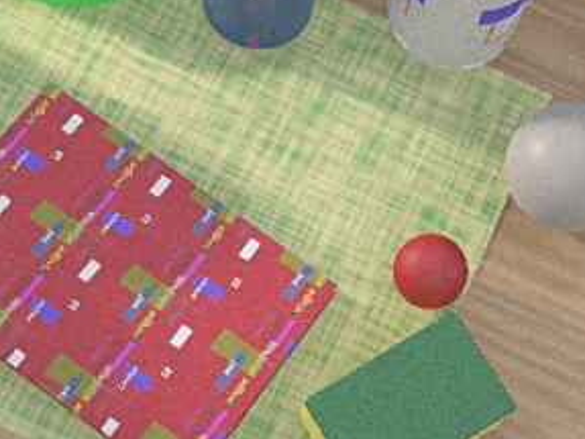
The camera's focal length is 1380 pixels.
the sponge seen at (x=406, y=411) z-depth:
28.5 inches
the surface at (x=437, y=348) distance to camera:
29.0 inches
the surface at (x=62, y=186) camera range:
30.6 inches
the surface at (x=343, y=29) camera distance:
33.1 inches
the surface at (x=172, y=368) camera distance:
29.4 inches
depth of the surface at (x=524, y=260):
31.5 inches
sensor-to-surface at (x=268, y=260) distance:
30.4 inches
